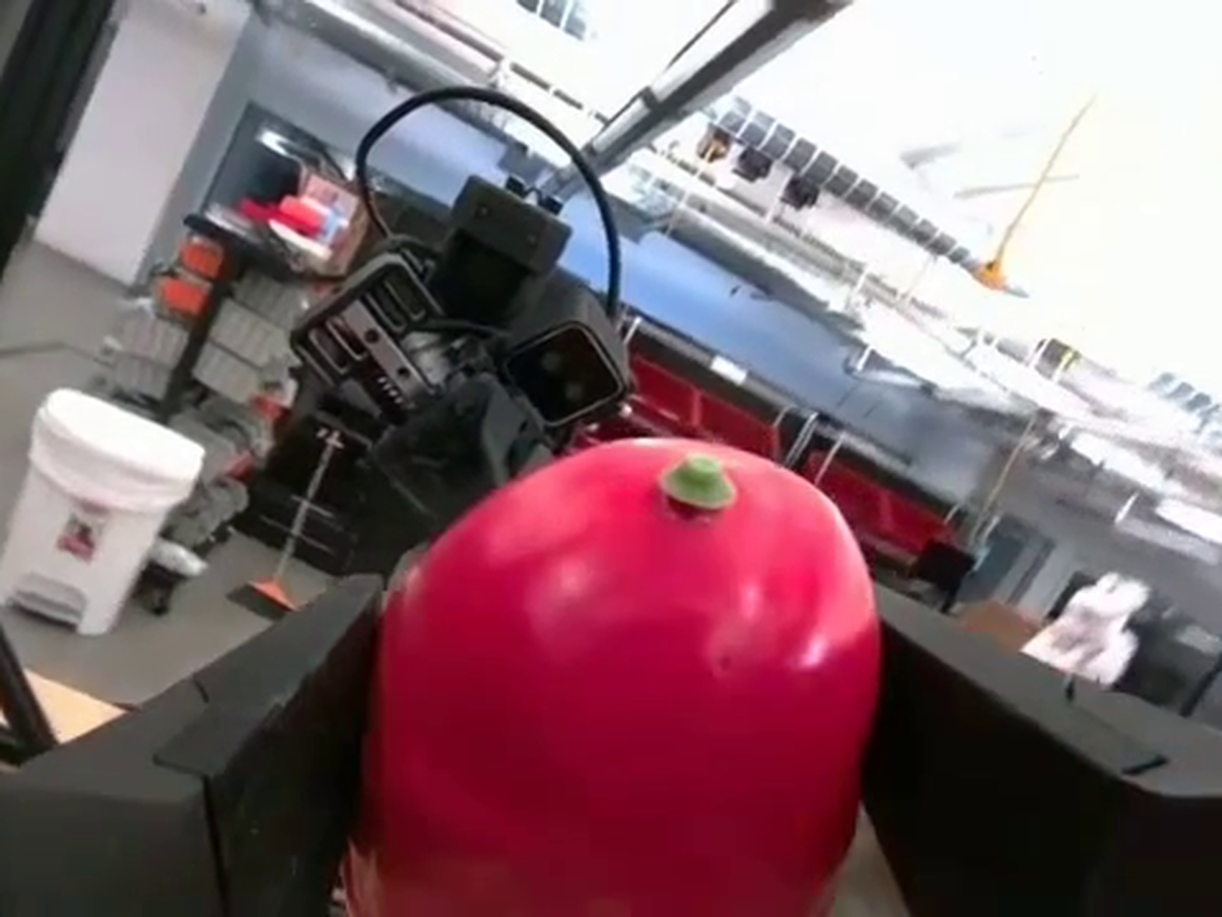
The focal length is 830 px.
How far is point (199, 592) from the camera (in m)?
2.894
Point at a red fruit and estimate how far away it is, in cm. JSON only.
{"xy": [625, 696], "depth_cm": 7.3}
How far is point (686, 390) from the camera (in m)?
4.648
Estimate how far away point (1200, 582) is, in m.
4.514
